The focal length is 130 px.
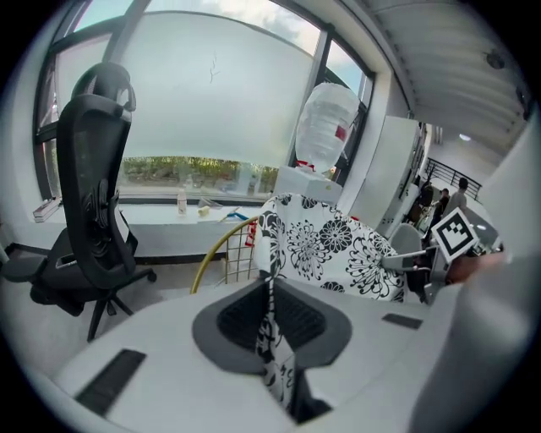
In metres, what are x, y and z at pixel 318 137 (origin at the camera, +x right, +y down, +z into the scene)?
(0.235, -0.378, 0.528)

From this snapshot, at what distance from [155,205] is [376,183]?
2209mm

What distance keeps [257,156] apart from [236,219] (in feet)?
1.951

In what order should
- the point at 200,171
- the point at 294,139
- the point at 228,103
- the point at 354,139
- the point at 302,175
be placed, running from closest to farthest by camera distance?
the point at 302,175
the point at 228,103
the point at 200,171
the point at 294,139
the point at 354,139

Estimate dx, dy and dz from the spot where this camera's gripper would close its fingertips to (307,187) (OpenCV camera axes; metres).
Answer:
(0.167, -0.187, 0.448)

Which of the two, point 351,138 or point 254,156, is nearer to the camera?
point 254,156

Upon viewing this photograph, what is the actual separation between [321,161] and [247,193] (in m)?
0.838

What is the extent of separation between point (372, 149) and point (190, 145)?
1.922 meters

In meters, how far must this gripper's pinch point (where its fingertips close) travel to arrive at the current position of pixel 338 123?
0.698

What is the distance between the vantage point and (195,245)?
0.851 metres

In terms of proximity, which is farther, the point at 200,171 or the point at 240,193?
the point at 240,193

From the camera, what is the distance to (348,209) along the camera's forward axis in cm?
154.9

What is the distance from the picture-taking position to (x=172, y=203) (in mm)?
884

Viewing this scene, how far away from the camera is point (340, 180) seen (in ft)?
5.324

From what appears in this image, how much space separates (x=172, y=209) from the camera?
83.4 centimetres

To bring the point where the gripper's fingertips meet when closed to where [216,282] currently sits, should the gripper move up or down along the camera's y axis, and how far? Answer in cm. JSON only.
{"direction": "down", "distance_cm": 43.0}

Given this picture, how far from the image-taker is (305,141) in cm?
56.9

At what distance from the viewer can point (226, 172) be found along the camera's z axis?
1.070 metres

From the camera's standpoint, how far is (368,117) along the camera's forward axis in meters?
1.156

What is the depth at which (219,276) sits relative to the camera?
891 millimetres

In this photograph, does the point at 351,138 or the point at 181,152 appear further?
the point at 351,138

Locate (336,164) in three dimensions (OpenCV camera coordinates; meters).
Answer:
(0.876, -0.673, 1.463)

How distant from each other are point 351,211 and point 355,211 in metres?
0.062

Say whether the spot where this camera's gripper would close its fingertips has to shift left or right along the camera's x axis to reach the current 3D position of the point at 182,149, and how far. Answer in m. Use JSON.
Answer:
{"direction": "left", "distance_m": 0.662}

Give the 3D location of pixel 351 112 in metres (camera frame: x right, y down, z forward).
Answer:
(0.411, -0.519, 0.465)

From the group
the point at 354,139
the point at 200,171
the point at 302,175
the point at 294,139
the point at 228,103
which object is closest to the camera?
the point at 302,175

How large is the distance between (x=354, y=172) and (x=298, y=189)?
4.492ft
